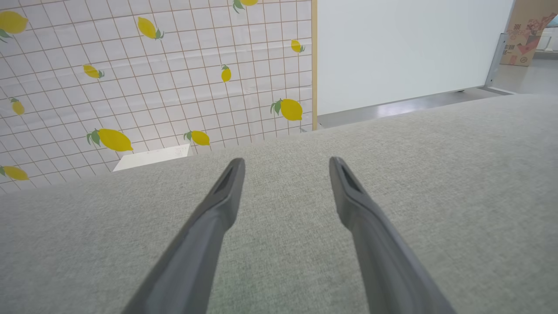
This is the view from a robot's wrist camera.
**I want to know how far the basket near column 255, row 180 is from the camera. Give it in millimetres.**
not in view

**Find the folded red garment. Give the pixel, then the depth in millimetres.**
not visible

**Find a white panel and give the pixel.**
column 405, row 48

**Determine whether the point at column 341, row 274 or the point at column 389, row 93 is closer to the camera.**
the point at column 341, row 274

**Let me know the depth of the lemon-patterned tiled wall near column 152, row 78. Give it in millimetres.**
633 millimetres

